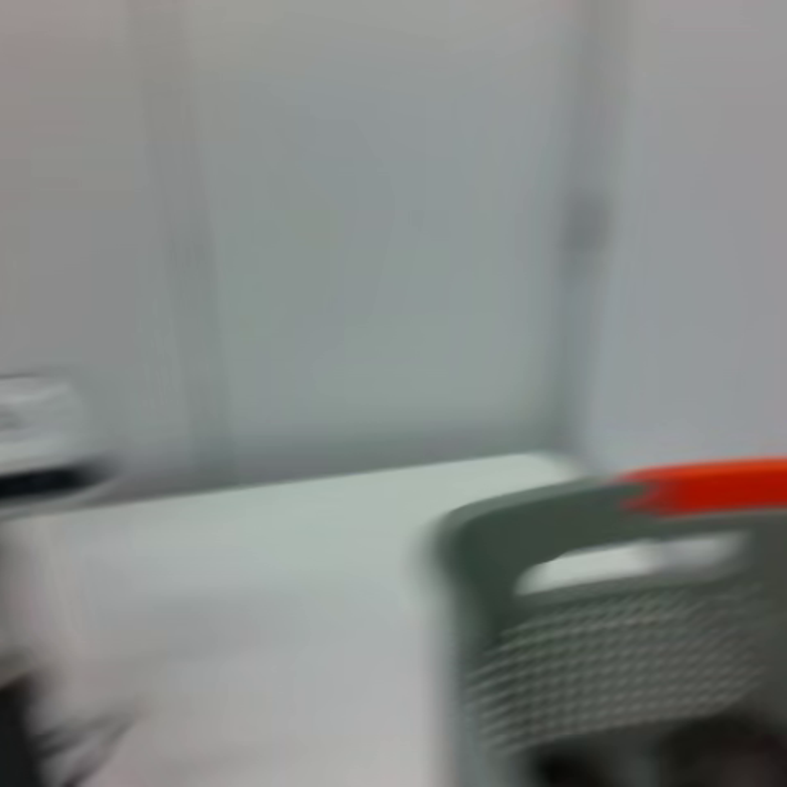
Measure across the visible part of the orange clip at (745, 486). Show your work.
True span ≈ 2.5 cm
Endpoints: (745, 508), (746, 459)
Span in pixels = √((746 − 745)² + (508 − 459)²) = 49 px
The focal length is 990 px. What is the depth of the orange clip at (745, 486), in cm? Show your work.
Depth = focal length × true span ÷ span in pixels = 990 × 2.5 ÷ 49 = 50.5 cm
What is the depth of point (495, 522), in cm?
45.0
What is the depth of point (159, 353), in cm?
76.3
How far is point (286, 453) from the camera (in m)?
0.837
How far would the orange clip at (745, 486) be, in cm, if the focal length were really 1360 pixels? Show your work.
Depth = focal length × true span ÷ span in pixels = 1360 × 2.5 ÷ 49 = 69.4 cm
